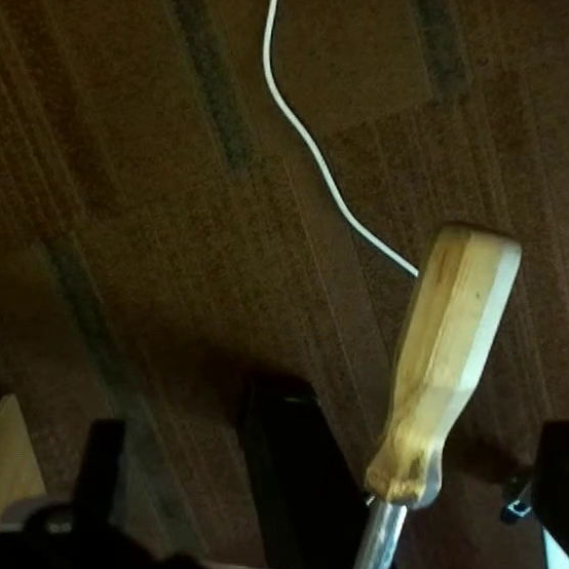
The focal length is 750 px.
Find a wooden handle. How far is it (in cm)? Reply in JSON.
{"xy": [455, 310], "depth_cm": 30.0}
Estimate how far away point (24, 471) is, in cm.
115.9
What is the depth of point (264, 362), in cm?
121.8
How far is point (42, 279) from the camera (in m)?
1.15
